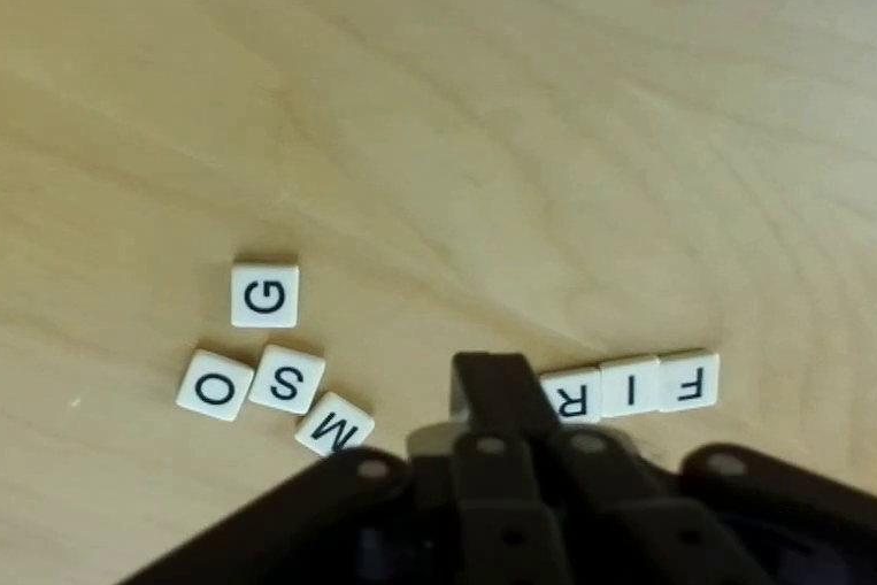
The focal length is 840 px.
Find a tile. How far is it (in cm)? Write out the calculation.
Position in the image: (217, 377)
Endpoints: (185, 375), (244, 397)
Span in the image = √((244 − 185)² + (397 − 375)²) = 63 px
Actual span ≈ 1.9 cm
Depth = focal length × actual span / span in the image = 840 × 1.9 / 63 = 25.3 cm
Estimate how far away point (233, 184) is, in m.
0.227
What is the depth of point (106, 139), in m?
0.219
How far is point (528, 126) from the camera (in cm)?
22.8
